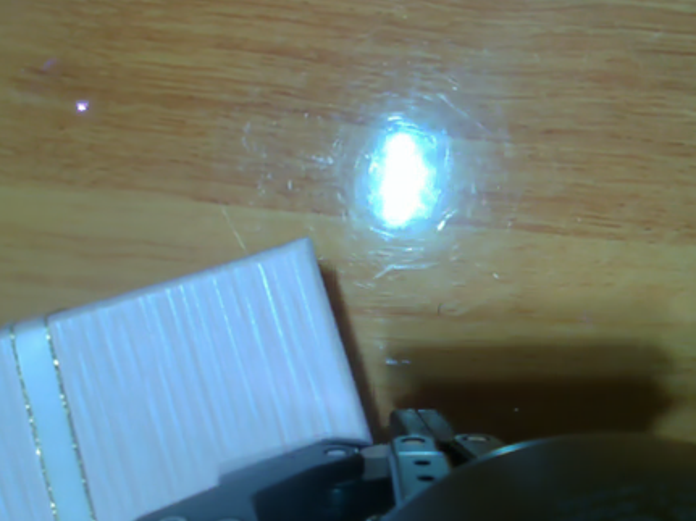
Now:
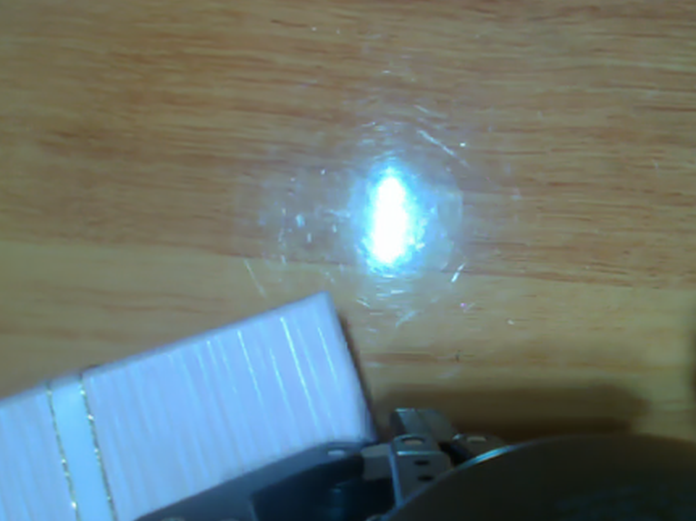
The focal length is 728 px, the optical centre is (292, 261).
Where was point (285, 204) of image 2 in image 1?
[265, 148]
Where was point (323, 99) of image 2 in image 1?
[308, 37]
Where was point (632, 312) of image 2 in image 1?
[624, 267]
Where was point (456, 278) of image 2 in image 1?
[441, 229]
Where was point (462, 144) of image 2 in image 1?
[454, 87]
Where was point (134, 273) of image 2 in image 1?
[109, 218]
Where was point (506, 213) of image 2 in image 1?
[496, 162]
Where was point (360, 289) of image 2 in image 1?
[342, 239]
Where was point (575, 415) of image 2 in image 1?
[560, 372]
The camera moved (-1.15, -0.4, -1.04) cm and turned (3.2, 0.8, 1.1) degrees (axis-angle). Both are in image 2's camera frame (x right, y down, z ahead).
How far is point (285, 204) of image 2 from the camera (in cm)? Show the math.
Match in image 1: (265, 148)
Lens distortion: small
Without the rotation = (265, 148) rotated by (-3.2, -0.8, -1.1) degrees = (253, 190)
Disparity in x = 253 - 285 = -32 px
Pixels from centre = 253 - 292 = -39 px
Depth = (focal length × move right - pixels from centre × move ahead) / disparity = (728 × (-1.15) - (-39) × (-1.04)) / (-32) = (-837.2 - 40.56) / (-32) = -877.76 / (-32) = 27.4 cm
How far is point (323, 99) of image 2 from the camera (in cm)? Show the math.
Match in image 1: (308, 37)
Lens distortion: small
Without the rotation = (308, 37) rotated by (-3.2, -0.8, -1.1) degrees = (294, 81)
Disparity in x = 294 - 323 = -29 px
Pixels from centre = 294 - 292 = 2 px
Depth = (focal length × move right - pixels from centre × move ahead) / disparity = (728 × (-1.15) - 2 × (-1.04)) / (-29) = (-837.2 - (-2.08)) / (-29) = -835.12 / (-29) = 28.8 cm
